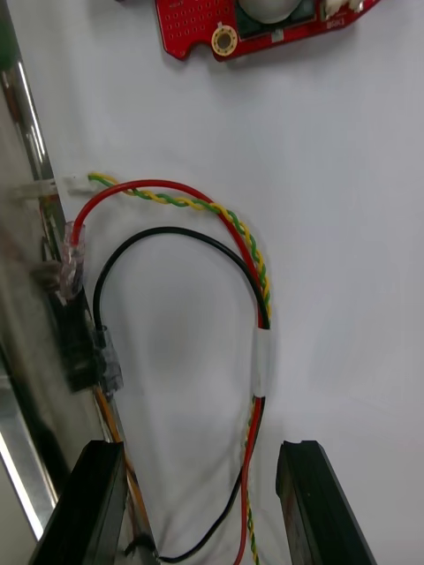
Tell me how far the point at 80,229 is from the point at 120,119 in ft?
0.102

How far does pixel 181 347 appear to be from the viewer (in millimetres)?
111

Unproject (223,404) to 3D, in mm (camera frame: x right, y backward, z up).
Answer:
(7, -117, -41)

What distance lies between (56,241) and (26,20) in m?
0.054

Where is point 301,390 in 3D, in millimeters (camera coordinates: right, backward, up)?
(32, -115, -36)

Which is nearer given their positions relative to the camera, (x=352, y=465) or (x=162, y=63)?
(x=162, y=63)

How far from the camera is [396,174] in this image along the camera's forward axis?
0.093 meters

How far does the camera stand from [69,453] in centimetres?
10.1

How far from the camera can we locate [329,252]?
3.95 inches

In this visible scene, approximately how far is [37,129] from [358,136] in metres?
0.085

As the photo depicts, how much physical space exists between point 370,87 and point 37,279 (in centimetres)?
9.9

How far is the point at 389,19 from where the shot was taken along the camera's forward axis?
82mm

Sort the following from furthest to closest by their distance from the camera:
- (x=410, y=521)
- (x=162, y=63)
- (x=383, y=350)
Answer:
(x=410, y=521), (x=383, y=350), (x=162, y=63)

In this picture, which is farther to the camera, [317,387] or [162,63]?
[317,387]

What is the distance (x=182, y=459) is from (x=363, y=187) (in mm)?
108

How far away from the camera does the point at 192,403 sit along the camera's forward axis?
0.385ft

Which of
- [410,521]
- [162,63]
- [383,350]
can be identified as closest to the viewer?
[162,63]

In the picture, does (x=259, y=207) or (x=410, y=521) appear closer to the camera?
(x=259, y=207)

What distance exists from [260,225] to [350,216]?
25mm

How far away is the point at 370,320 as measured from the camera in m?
0.107

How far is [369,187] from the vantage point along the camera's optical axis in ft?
0.310

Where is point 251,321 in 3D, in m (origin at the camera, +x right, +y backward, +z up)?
(0.014, -0.108, -0.012)

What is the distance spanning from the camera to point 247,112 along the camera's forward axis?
0.293 feet
